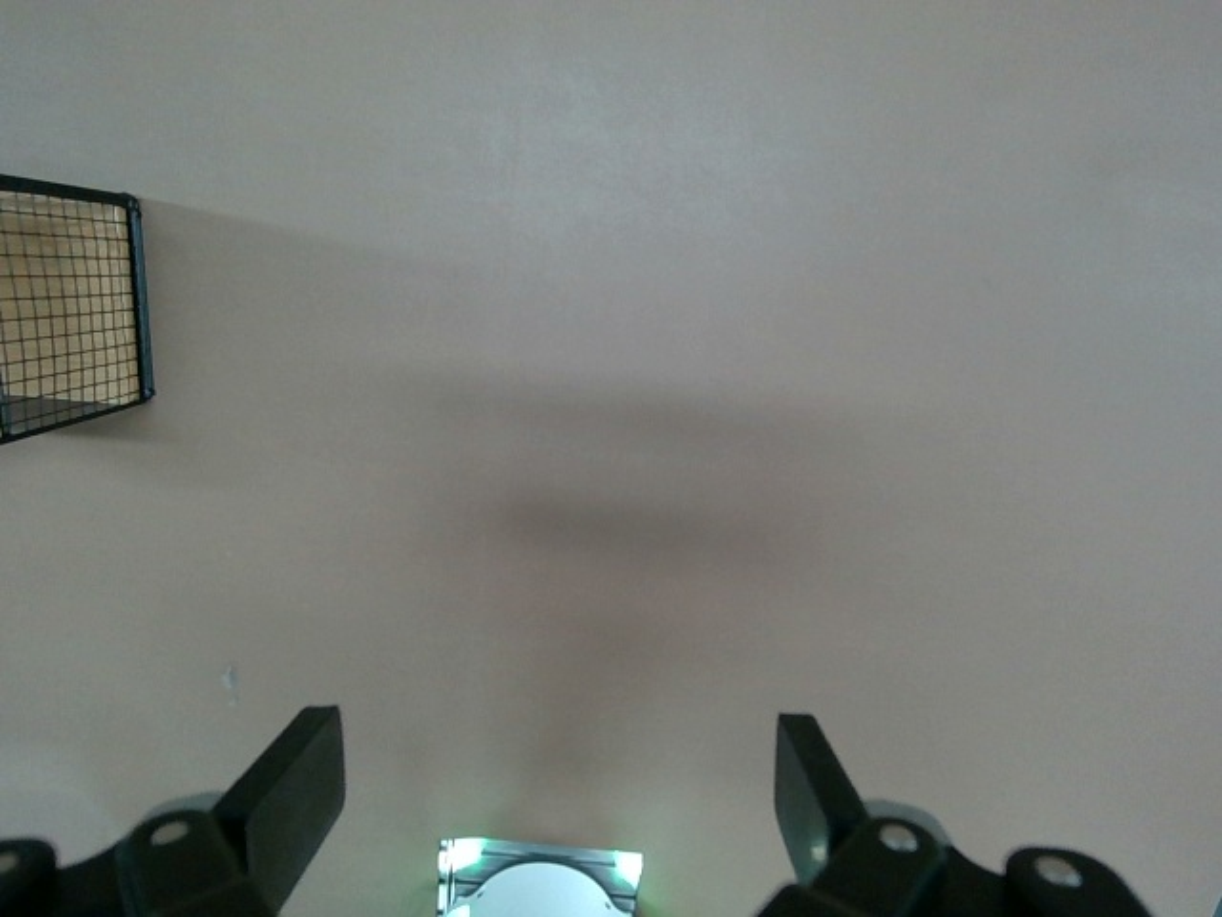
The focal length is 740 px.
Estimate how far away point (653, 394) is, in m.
0.592
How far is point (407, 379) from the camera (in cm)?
58.9
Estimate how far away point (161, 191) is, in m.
0.553
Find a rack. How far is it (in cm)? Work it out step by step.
Position in the image: (77, 306)
Edge pixels: (77, 188), (77, 423)
Apparent size = 423 - 188 = 235 px
True size ≈ 16.0 cm
Distance from the camera = focal length × true size / apparent size = 740 × 16.0 / 235 = 50.4 cm
